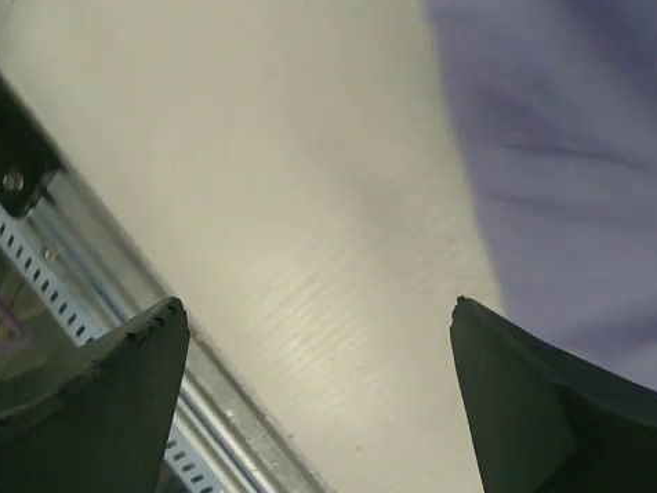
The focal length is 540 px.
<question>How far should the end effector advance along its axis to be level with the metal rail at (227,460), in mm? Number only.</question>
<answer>42</answer>
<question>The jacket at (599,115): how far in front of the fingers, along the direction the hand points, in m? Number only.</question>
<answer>0.090</answer>
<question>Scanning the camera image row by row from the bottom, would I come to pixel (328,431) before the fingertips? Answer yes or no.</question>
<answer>yes</answer>
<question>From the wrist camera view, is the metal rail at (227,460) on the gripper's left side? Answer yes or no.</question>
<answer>yes</answer>
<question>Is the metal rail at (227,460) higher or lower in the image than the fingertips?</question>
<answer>lower</answer>
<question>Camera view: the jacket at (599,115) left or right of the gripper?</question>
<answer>right</answer>
